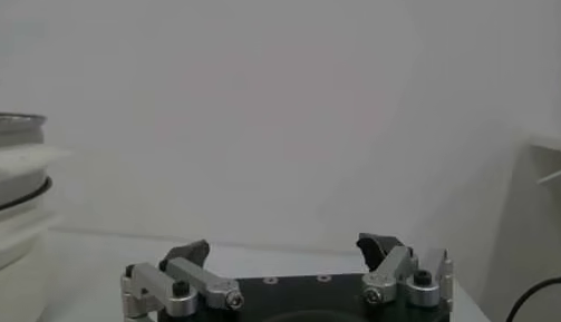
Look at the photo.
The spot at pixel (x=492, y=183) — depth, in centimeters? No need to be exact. The spot at pixel (x=492, y=183) sits about 57 cm away.
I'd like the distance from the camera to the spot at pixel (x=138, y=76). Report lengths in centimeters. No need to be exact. That's 59 cm.
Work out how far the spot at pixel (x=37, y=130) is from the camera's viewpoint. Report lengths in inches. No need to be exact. I'd estimate 14 in.
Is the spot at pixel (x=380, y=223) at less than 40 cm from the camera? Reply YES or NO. NO.
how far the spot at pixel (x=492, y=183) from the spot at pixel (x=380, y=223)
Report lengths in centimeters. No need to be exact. Roughly 18 cm.
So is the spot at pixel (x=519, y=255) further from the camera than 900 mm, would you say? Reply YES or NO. NO.
